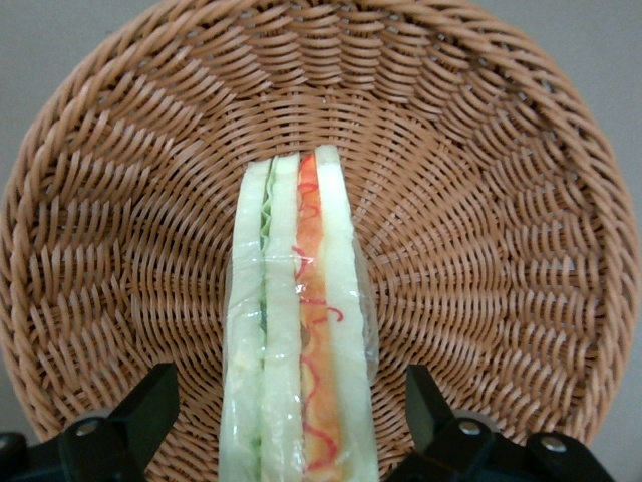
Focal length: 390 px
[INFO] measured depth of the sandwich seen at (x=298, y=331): 0.13 m.
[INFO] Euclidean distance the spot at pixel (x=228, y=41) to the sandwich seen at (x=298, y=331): 0.13 m.
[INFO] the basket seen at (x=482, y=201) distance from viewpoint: 0.21 m.
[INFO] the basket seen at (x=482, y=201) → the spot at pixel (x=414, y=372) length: 0.11 m.
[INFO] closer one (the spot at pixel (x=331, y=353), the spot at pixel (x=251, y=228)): The spot at pixel (x=331, y=353).
